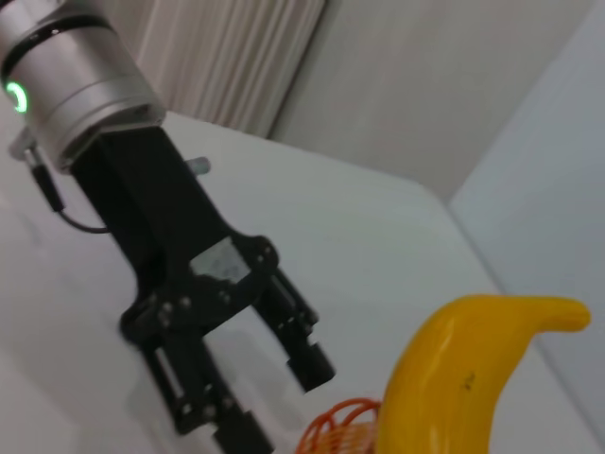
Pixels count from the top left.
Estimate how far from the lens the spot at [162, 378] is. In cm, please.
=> 20.4 cm.
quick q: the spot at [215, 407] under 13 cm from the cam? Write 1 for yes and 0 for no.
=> 0
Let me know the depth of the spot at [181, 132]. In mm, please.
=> 525 mm.
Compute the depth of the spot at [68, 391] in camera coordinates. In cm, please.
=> 28.7 cm.
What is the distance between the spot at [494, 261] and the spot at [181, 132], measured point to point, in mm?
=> 351 mm.
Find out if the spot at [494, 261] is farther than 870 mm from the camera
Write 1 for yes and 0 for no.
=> 0
